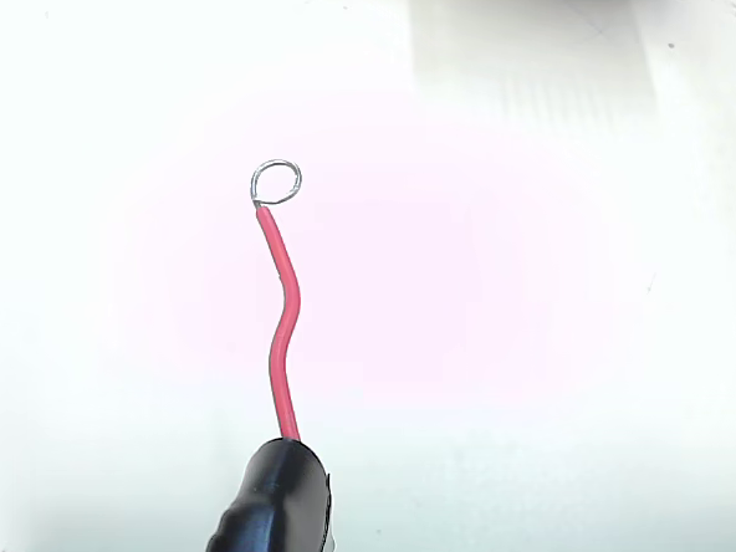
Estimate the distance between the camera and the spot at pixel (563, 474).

0.233 meters

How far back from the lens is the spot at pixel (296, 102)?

0.285 meters

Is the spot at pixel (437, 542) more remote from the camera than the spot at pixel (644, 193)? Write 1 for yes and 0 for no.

0

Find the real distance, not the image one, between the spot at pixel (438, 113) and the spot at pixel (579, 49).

0.064 meters

